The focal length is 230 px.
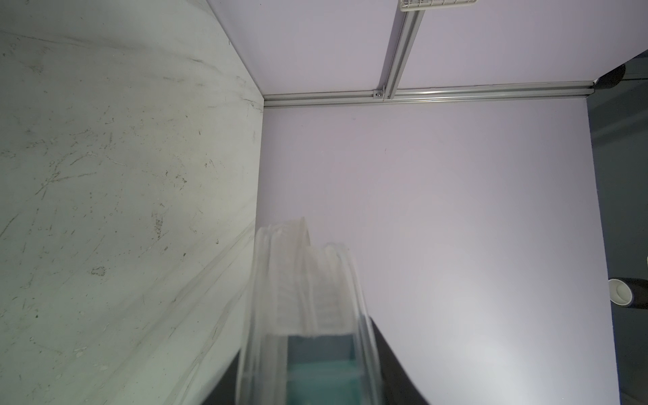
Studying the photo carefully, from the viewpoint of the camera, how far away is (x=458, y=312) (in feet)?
2.065

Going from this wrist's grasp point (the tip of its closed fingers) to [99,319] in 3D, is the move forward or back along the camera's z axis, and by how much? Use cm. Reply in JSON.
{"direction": "forward", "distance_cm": 14.3}

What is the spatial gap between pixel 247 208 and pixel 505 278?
724 millimetres

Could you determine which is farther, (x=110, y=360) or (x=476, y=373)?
(x=476, y=373)

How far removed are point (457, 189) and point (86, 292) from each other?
782 millimetres

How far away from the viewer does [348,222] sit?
2.280ft

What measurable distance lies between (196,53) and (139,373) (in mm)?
452

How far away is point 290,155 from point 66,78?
553 mm

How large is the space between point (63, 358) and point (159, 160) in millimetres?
216

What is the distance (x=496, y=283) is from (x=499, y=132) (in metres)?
0.404

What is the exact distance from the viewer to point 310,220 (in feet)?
2.327

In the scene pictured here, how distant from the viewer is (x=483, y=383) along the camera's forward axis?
602 millimetres

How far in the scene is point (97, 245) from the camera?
23.5 centimetres

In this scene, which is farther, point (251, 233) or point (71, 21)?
point (251, 233)

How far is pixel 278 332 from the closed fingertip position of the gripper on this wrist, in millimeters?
20

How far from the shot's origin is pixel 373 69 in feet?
2.039

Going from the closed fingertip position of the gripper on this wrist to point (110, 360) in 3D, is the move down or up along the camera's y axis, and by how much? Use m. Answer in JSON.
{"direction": "down", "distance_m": 0.116}

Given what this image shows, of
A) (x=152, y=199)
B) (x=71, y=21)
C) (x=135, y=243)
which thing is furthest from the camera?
(x=152, y=199)

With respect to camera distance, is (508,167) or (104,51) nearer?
(104,51)

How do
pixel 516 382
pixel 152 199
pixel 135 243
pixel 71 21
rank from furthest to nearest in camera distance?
pixel 516 382 > pixel 152 199 > pixel 135 243 > pixel 71 21

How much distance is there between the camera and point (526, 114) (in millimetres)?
666

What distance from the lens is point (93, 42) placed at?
0.230 metres

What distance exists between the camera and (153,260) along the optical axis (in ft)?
1.010

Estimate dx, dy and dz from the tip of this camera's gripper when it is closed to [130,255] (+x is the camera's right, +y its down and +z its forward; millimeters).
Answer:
(-226, 13, 178)

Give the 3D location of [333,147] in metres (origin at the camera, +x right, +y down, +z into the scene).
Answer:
(0.047, -0.157, 0.729)

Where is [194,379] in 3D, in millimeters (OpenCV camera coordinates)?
(-216, 293, 396)

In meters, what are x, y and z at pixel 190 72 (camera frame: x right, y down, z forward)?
(-0.211, -0.197, 0.376)
